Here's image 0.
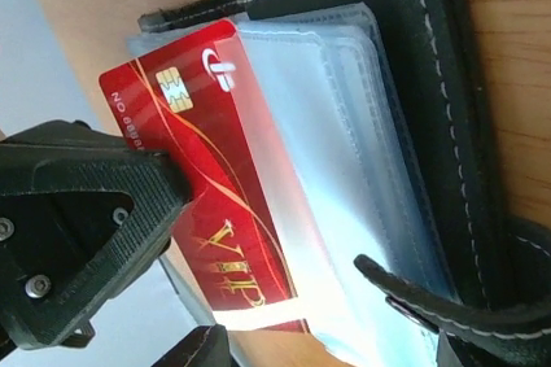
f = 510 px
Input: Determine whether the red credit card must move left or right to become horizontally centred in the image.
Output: Right
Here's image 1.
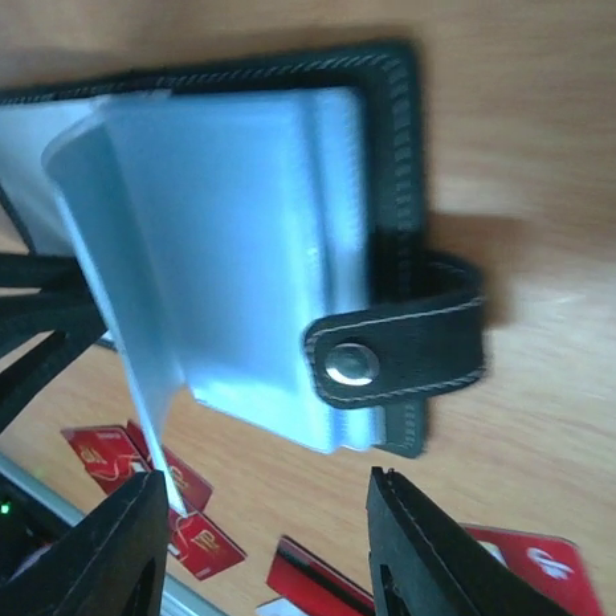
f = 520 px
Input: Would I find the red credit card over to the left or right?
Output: Left
